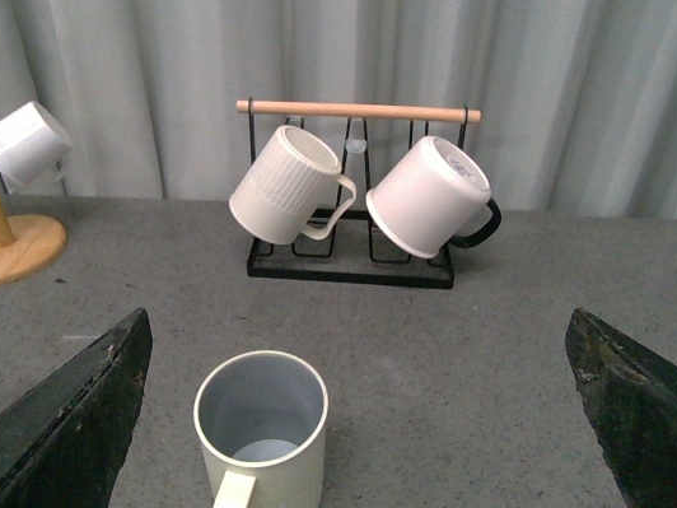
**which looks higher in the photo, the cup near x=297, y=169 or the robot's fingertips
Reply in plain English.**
The cup near x=297, y=169 is higher in the photo.

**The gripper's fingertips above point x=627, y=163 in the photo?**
Nope.

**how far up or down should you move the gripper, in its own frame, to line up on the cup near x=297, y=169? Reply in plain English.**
The up/down offset of the cup near x=297, y=169 from the tool axis, in gripper coordinates, is 5.3 inches down.

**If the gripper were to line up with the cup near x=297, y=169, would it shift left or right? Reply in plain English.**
Compared with the jaws, the cup near x=297, y=169 is off to the left.

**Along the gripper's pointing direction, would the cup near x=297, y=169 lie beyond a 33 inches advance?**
nope

